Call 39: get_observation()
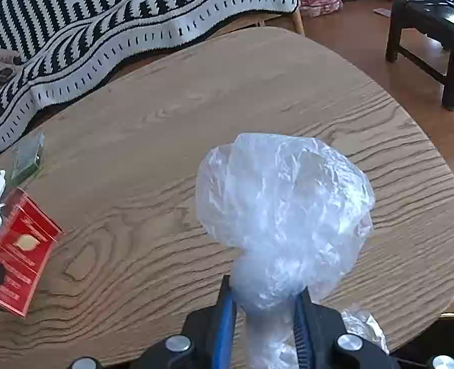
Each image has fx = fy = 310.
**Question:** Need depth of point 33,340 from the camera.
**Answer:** 8.2 inches

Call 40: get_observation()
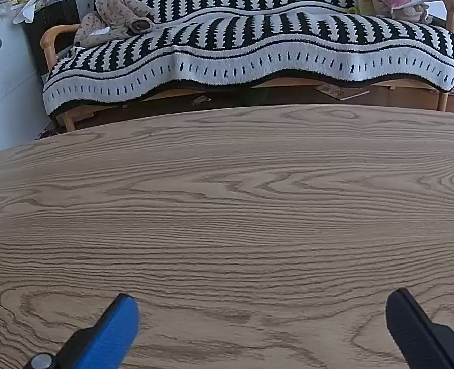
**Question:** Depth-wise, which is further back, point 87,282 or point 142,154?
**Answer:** Point 142,154

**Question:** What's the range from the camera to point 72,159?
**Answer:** 18.6 inches

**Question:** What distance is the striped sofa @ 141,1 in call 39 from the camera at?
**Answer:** 38.5 inches

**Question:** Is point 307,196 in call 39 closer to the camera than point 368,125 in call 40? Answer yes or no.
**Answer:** Yes

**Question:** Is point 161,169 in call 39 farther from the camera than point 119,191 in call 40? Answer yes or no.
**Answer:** No

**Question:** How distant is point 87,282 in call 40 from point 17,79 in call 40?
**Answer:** 66.0 inches

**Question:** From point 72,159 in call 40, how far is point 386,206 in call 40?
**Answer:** 18.3 inches

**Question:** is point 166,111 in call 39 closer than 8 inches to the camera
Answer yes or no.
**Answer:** No

